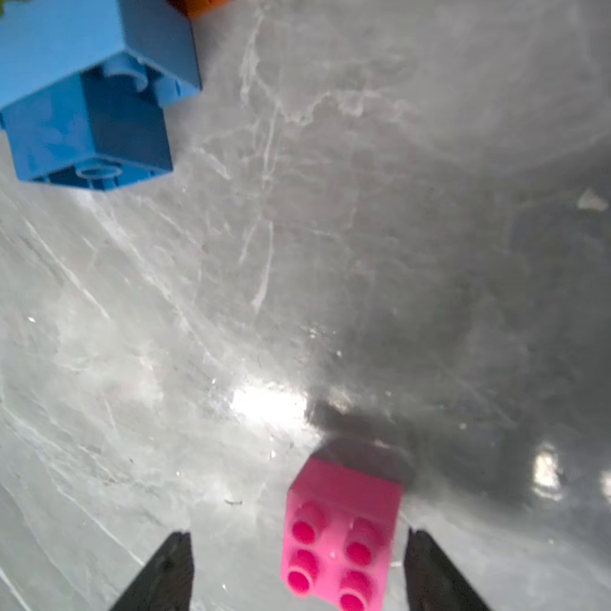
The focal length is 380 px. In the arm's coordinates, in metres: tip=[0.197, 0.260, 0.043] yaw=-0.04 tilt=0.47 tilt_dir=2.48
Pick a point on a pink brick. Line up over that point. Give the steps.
Pink brick: pixel (340, 503)
Spot straight below the gripper: (308, 519)
Gap right in the image ≈ 0.008 m
Gap up in the image ≈ 0.004 m
Image right, in the arm's axes = (cos(yaw), sin(yaw)) = (cos(-0.04), sin(-0.04)) = (0.999, -0.040)
Image up, in the arm's axes = (-sin(yaw), cos(yaw)) = (0.040, 0.999)
Move = gap right · image right + gap up · image up = 0.008 · (0.999, -0.040) + 0.004 · (0.040, 0.999) = (0.008, 0.004) m
New position = tip + move = (0.197, 0.260) + (0.008, 0.004) = (0.205, 0.264) m
Distance to move = √(0.008² + 0.004²) = 0.009 m
Lined up before the move (within 0.02 m)? 0.009 < 0.02, so yes
